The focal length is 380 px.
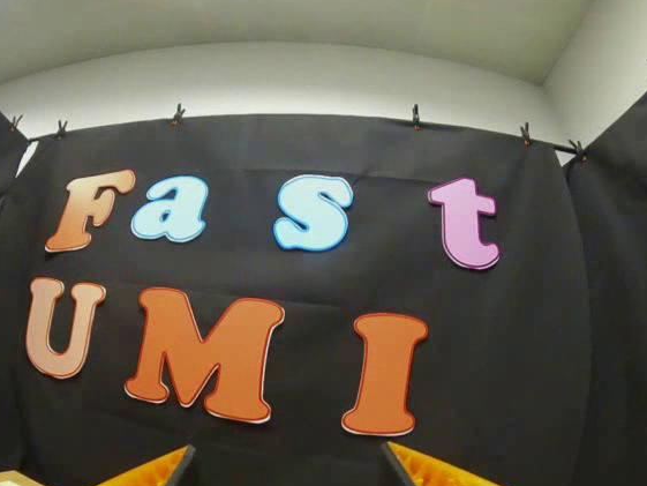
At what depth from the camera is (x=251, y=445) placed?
599mm

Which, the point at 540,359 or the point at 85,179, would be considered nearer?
the point at 540,359

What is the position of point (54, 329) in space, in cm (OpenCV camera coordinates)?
(-64.5, 20.6, 72.6)

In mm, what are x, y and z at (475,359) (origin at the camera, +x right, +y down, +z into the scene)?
(292, 231, 641)

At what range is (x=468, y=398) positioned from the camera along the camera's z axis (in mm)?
615

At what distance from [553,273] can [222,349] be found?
70.3 cm

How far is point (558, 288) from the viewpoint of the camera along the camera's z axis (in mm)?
693

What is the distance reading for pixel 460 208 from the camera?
29.66 inches

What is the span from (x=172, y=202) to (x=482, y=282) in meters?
0.682

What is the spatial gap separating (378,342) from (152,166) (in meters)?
0.706

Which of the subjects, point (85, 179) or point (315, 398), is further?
point (85, 179)

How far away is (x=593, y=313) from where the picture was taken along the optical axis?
0.678m

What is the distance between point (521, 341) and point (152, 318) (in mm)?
744

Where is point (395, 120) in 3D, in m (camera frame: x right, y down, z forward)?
(0.173, -0.336, 0.859)

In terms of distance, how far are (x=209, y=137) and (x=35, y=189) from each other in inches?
22.67

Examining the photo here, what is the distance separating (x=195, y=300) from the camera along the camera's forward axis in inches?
27.91

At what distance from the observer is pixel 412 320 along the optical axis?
26.35 inches

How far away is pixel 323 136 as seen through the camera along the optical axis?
33.25 inches

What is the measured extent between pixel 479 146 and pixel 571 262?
36.1 centimetres

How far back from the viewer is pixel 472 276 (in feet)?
2.304
